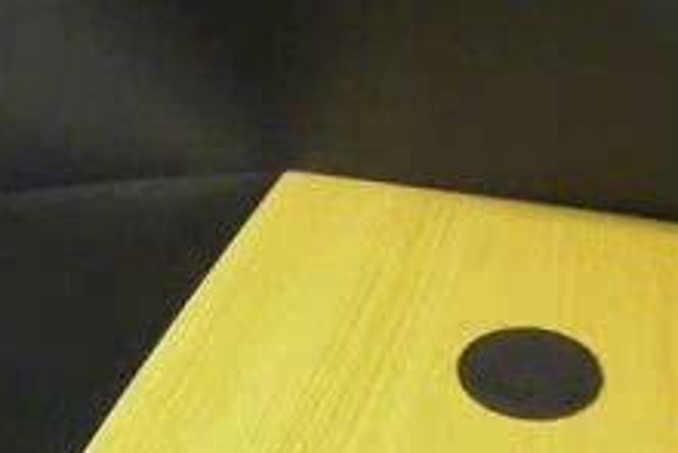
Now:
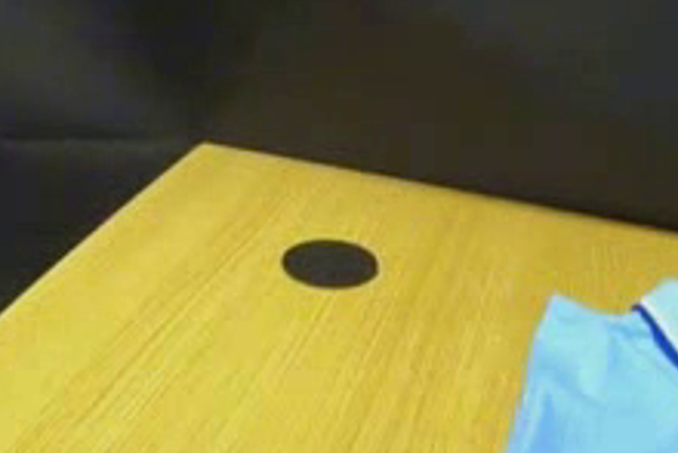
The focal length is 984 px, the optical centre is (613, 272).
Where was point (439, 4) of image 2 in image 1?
out of view
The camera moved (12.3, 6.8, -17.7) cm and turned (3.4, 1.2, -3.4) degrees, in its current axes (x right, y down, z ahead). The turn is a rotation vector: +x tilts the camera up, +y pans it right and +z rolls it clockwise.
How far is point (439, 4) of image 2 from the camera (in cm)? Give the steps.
Match in image 1: out of view, so can't triangulate
Depth by eye ~ 55.9 cm
